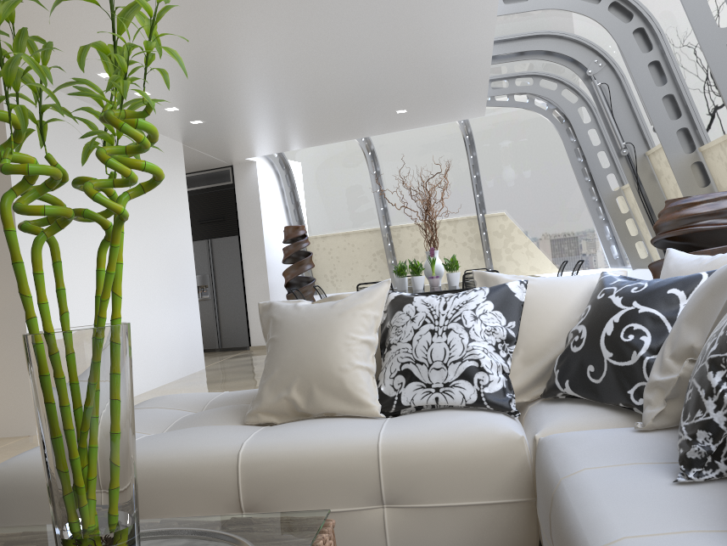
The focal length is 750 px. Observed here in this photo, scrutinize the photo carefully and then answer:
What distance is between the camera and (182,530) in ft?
5.78

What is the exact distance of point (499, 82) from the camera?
9.62 metres

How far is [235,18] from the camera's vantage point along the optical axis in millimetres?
5366

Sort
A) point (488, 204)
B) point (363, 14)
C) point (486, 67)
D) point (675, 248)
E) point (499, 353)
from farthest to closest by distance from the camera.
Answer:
1. point (488, 204)
2. point (486, 67)
3. point (363, 14)
4. point (675, 248)
5. point (499, 353)

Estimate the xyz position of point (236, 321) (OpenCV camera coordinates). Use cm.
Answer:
(-200, 76, 1181)

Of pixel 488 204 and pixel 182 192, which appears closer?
pixel 182 192

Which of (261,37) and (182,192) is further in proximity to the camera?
(182,192)

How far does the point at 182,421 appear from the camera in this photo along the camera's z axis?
304 centimetres

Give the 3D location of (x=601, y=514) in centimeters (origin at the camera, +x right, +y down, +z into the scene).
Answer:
(47, 48, 150)

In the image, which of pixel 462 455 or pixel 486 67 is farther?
pixel 486 67

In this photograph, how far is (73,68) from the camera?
241 inches

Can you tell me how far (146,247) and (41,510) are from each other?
19.6 feet

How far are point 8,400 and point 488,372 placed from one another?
4.64 meters

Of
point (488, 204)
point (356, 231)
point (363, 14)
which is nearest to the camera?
point (363, 14)

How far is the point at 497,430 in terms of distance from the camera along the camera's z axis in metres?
2.34

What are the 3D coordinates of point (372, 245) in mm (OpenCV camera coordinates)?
(151, -442, 12257)

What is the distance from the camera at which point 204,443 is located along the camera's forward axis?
252 cm

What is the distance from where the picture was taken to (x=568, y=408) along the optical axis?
8.10ft

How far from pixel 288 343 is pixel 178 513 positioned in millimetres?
728

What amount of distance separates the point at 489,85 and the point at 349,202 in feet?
11.8

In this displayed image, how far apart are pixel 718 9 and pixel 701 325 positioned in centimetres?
378

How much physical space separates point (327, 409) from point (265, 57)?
439 centimetres

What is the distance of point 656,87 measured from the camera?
616 centimetres
